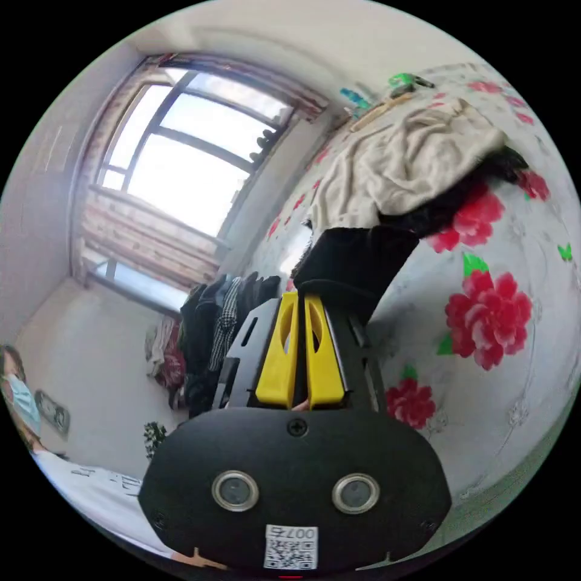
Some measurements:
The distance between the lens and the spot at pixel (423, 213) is 0.28 m.
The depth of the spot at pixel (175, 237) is 1.79 m.
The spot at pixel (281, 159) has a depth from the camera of 1.54 m.
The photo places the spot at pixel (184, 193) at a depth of 1.70 m.
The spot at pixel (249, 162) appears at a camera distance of 1.71 m.
